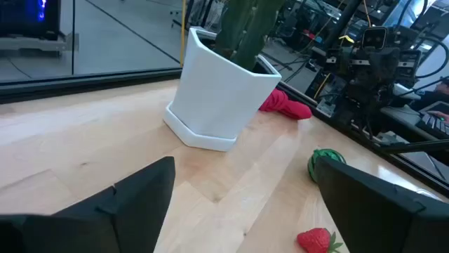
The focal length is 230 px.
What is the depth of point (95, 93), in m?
0.348
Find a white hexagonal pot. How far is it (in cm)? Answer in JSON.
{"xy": [223, 91], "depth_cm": 28.7}
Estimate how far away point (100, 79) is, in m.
0.353
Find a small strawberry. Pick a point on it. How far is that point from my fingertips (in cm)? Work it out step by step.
Where the fingertips would meet: at (247, 168), depth ≈ 11.0 cm
Small strawberry: at (316, 239), depth ≈ 25.9 cm
Ahead = object depth − fingertip depth = 25.9 − 11.0 = 14.9 cm
Right of the fingertips ≈ 9.3 cm
Down from the fingertips ≈ 10.9 cm
Distance = √(ahead² + right² + down²) = √(14.9² + 9.3² + 10.9²) = 20.7 cm
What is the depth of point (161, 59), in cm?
292.7
